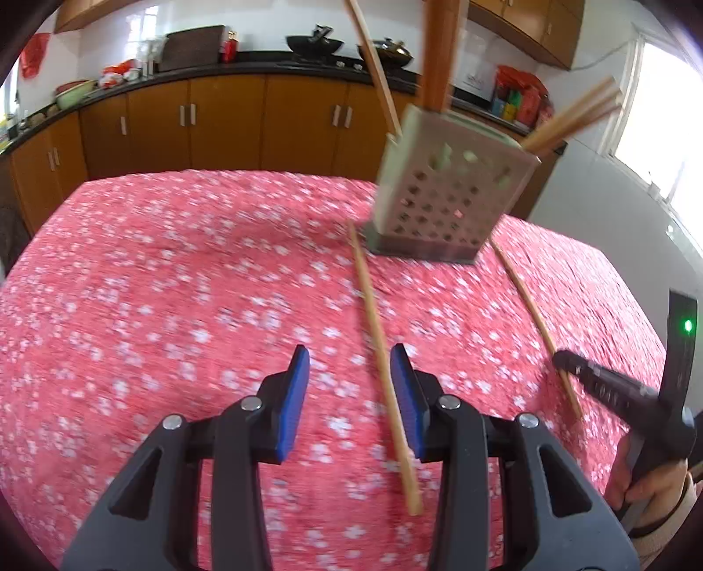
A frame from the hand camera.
Straight-line distance, the point at x=290, y=415 to the metal holder located at x=444, y=193? Measure in inches.
Answer:
Roughly 8.2 inches.
does the metal holder located at x=444, y=193 sit further than 4.8 inches away from the lens
Return a boolean.
Answer:
True
Could you estimate how far the point at x=280, y=267 is from the camera? Measure in inches.
Answer:
Roughly 8.8 inches.
Guess how far the point at x=477, y=433 is from the lens. Measure in inches.
Answer:
Roughly 2.4 inches.
What's the z-distance of the point at x=339, y=352 from the camera? Measure in inches.
Answer:
Roughly 7.1 inches.
I need the depth offset of the point at x=498, y=145 relative to the point at x=366, y=507, please. Measure in inches.
Answer:
Roughly 2.5 inches.
How far back from the lens is the point at x=172, y=267? Measure in inches.
Answer:
Roughly 7.7 inches.
How far is the point at x=366, y=507 from the point at x=477, y=433? Measure in inches.
Answer:
Roughly 3.9 inches.
